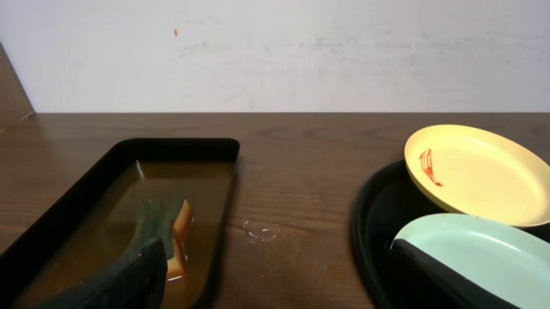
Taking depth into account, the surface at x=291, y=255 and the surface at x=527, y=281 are 221 mm apart.
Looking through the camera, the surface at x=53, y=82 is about 583 mm away.
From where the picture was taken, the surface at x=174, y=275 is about 262 mm away.
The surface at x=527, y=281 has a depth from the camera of 258 mm.
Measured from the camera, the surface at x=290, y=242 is 307 mm away.
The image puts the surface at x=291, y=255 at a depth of 292 mm.
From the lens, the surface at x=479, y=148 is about 409 mm away.
